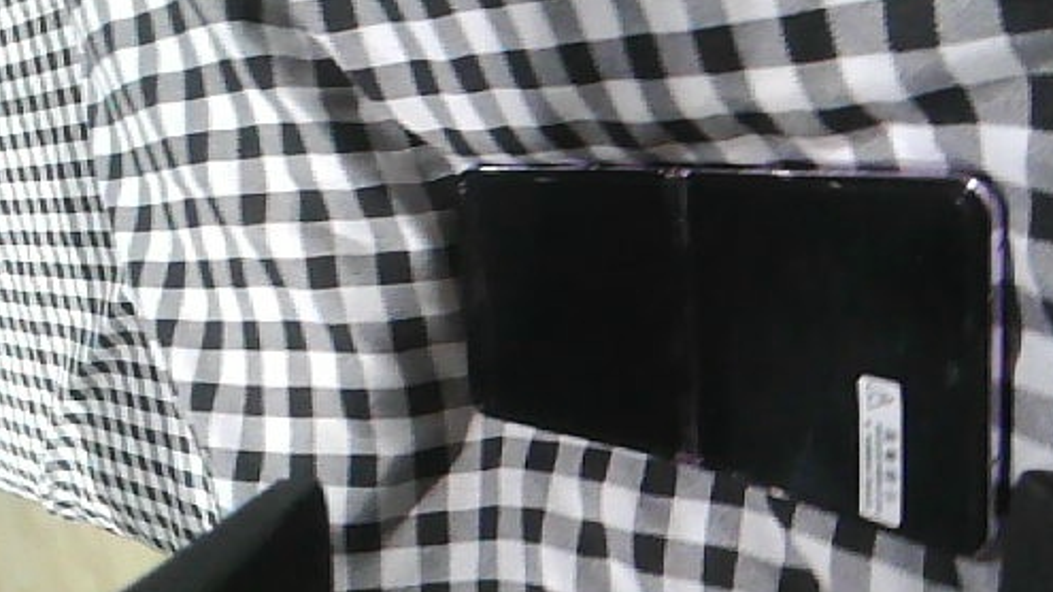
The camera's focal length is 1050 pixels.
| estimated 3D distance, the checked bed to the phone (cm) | 8.3 |
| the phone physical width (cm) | 7.4 |
